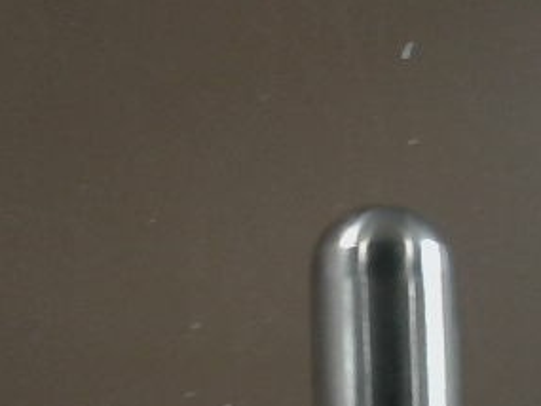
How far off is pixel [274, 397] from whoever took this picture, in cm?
Approximately 25.8 cm.
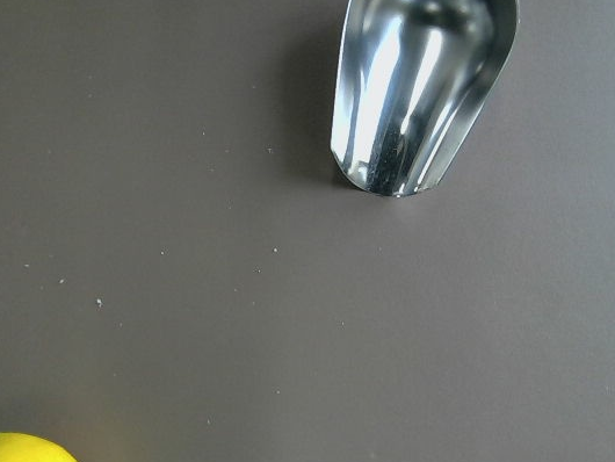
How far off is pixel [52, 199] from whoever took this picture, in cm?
Approximately 35.0 cm.
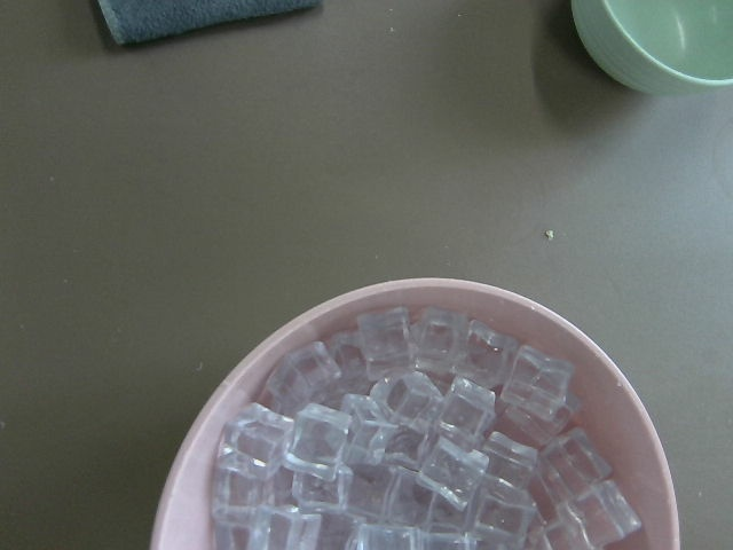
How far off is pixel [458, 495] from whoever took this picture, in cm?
Approximately 23.5 cm.
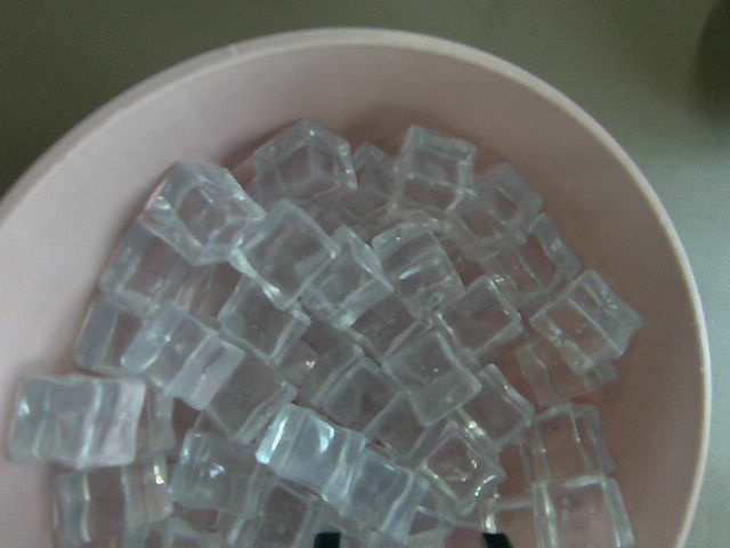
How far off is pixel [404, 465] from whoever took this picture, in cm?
Approximately 17.7 cm.
